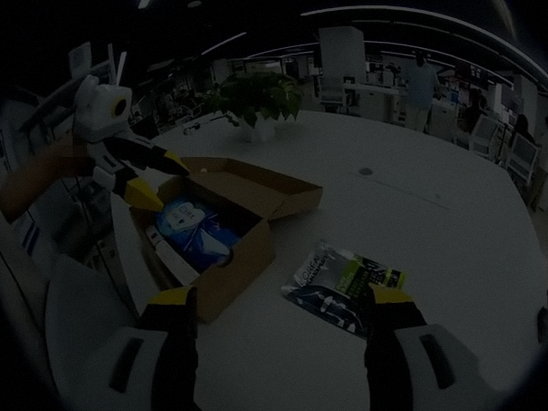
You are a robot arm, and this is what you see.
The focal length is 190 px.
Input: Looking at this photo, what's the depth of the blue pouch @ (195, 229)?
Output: 31.7 centimeters
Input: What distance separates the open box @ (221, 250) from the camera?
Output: 26.2 centimeters
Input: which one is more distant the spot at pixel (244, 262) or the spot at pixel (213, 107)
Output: The spot at pixel (213, 107)
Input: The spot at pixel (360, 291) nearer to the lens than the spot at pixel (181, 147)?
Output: Yes
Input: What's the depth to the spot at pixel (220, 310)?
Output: 23.6 centimeters
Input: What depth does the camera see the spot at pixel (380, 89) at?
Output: 235.8 centimeters
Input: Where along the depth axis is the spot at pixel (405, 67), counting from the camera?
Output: 152.1 centimeters
